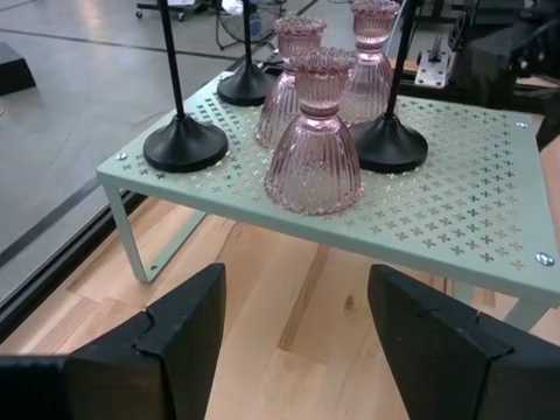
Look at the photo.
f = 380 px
Which is nearer to the camera, would you say: pixel (28, 191) or the shelf at (449, 222)? shelf at (449, 222)
What's the z-distance of pixel (421, 78) from the camera (feet)? Just the number. 2.3
distance camera pixel (69, 193)
(in feet) Just the number. 6.0
Estimate the camera's range to pixel (69, 153). (in feet) Just the number. 6.9
